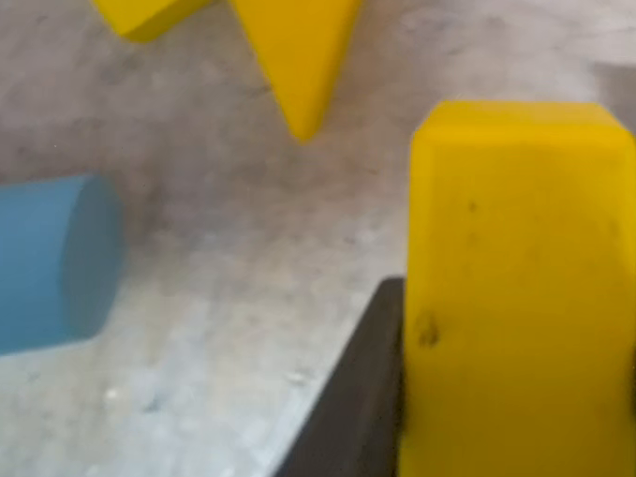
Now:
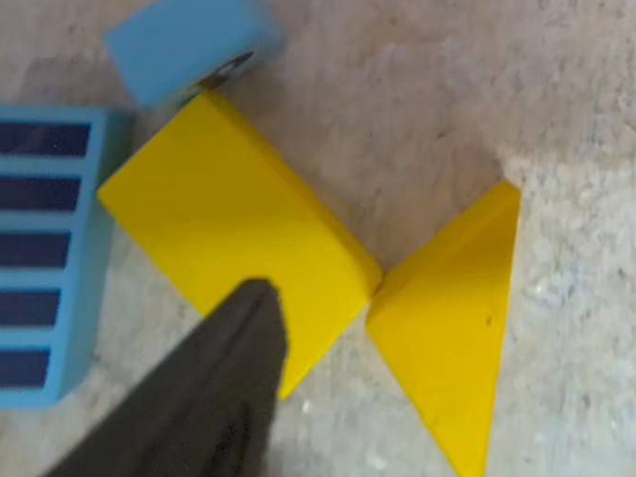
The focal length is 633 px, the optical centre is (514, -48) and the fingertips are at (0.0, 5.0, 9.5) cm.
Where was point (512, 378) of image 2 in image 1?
[367, 93]
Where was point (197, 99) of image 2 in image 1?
out of view
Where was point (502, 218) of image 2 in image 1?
out of view
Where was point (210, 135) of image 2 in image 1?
out of view
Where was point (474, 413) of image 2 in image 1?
[311, 54]
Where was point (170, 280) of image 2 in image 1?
out of view
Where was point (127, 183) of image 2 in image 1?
out of view
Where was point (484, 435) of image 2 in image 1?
[319, 80]
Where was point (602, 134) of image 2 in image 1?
out of view
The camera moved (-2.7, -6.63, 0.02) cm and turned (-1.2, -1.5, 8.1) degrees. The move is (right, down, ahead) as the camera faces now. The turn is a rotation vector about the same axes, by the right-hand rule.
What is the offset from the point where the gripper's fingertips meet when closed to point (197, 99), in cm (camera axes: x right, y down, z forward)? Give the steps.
Same point in image 1: out of view, so can't triangulate
Estimated depth ≈ 14.9 cm
Right of the camera ≈ -7.5 cm
Down from the camera ≈ 3.3 cm
From the fingertips = (right, down, depth) - fingertips = (-7.5, 3.3, 14.9) - (0.0, 5.0, 9.5) = (-7.5, -1.7, 5.4) cm
If I closed now, would that point be between the fingertips? no
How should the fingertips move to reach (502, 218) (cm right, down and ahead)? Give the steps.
Same point in image 1: out of view, so can't triangulate
Estimated depth ≈ 14.4 cm
Right of the camera ≈ -0.3 cm
Down from the camera ≈ 5.7 cm
From the fingertips = (right, down, depth) - fingertips = (-0.3, 5.7, 14.4) - (0.0, 5.0, 9.5) = (-0.3, 0.7, 4.9) cm
If I closed now, would that point be between the fingertips? no
